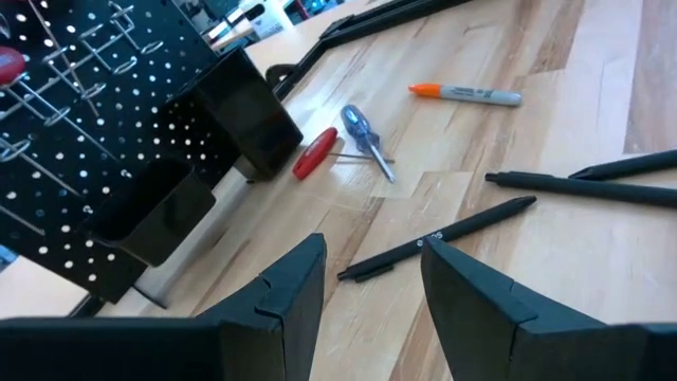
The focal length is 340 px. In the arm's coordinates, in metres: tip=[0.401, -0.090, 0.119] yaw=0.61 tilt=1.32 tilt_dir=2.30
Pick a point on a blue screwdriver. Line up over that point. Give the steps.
Blue screwdriver: pixel (355, 123)
Going straight down, the gripper lands: below the picture
Offset right in the picture ≈ -0.031 m
Offset up in the picture ≈ 0.274 m
Picture right, in the arm's axes = (cos(yaw), sin(yaw)) = (cos(0.61), sin(0.61)) = (0.820, 0.573)
Picture up, in the arm's axes = (-sin(yaw), cos(yaw)) = (-0.573, 0.820)
Move = offset right × picture right + offset up × picture up = -0.031 × (0.820, 0.573) + 0.274 × (-0.573, 0.820) = (-0.182, 0.207) m
Goal = tip + move = (0.401, -0.090) + (-0.182, 0.207) = (0.219, 0.117) m
Distance to move = √((-0.182)² + 0.207²) = 0.276 m
Lined up already (within 0.02 m)? 0.276 ≥ 0.02, so no
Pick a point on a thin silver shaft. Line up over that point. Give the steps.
Thin silver shaft: pixel (388, 174)
Going straight down, the gripper lands: below the picture
Offset right in the picture ≈ -0.009 m
Offset up in the picture ≈ 0.174 m
Picture right, in the arm's axes = (cos(yaw), sin(yaw)) = (cos(0.61), sin(0.61)) = (0.820, 0.573)
Picture up, in the arm's axes = (-sin(yaw), cos(yaw)) = (-0.573, 0.820)
Move = offset right × picture right + offset up × picture up = -0.009 × (0.820, 0.573) + 0.174 × (-0.573, 0.820) = (-0.107, 0.138) m
Goal = tip + move = (0.401, -0.090) + (-0.107, 0.138) = (0.294, 0.048) m
Distance to move = √((-0.107)² + 0.138²) = 0.175 m
Lined up already (within 0.02 m)? 0.175 ≥ 0.02, so no
